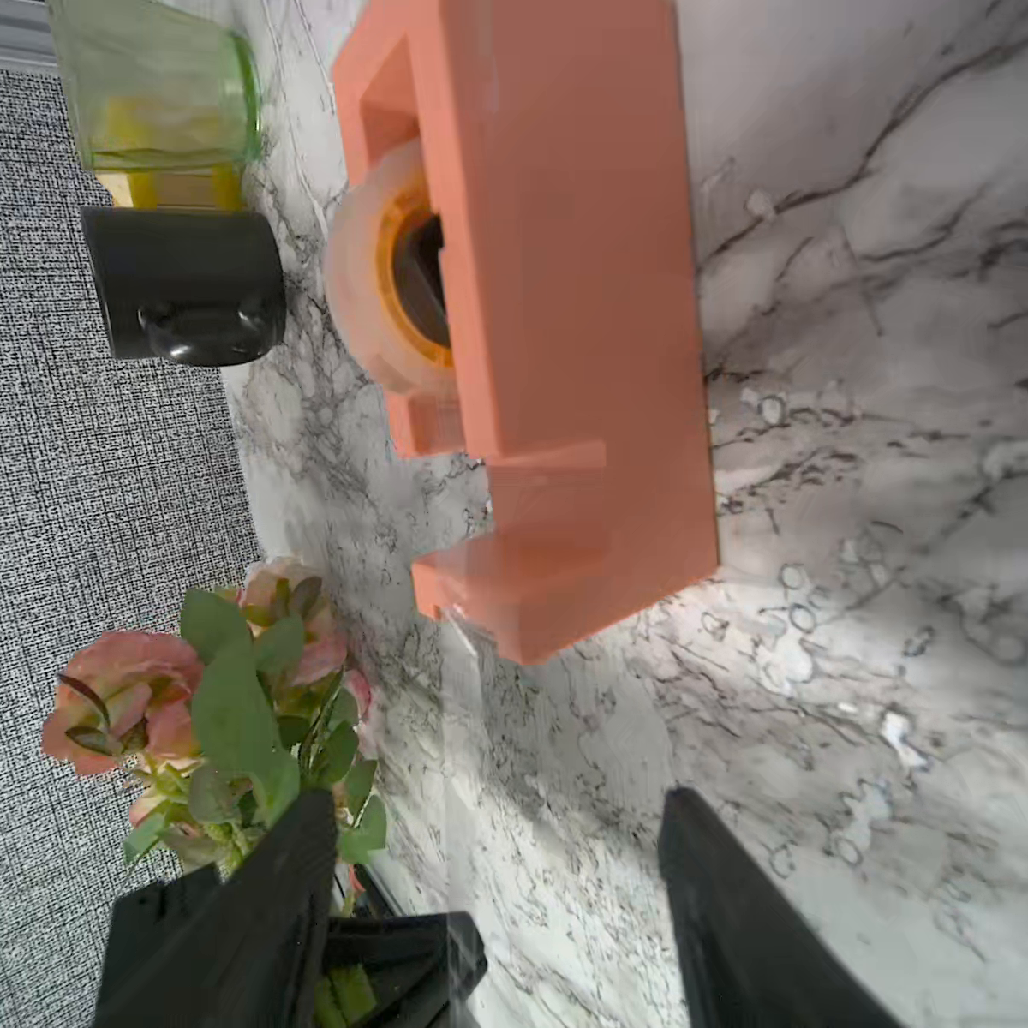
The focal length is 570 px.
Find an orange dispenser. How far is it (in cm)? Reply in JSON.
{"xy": [528, 94], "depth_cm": 9.9}
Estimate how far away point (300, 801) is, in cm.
8.8
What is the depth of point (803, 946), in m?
0.06
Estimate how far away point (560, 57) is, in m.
0.10
